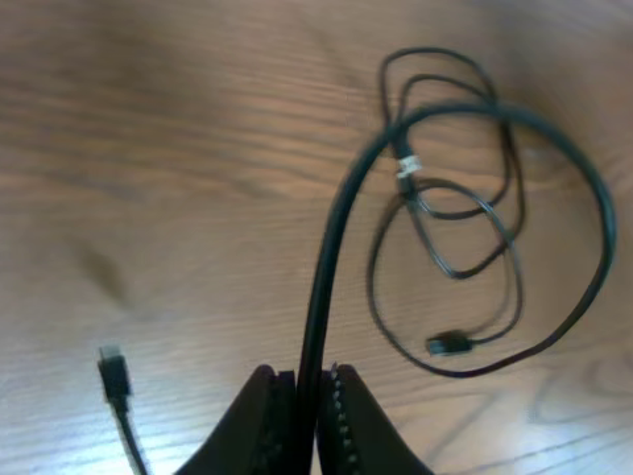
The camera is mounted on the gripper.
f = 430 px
The estimated depth of the spot at (202, 87) from the camera is 288 millimeters.
The camera is separated from the spot at (540, 363) by 422 millimeters.
The 3D distance between the spot at (516, 224) and the spot at (540, 363) comes to 138 millimeters.
In the comparison between the spot at (600, 252) and the spot at (46, 188), the closer to the camera is the spot at (46, 188).
Of the spot at (516, 224) and the spot at (46, 46), the one sitting further away is the spot at (516, 224).
From the lens, the spot at (410, 407) is about 345 millimeters away.
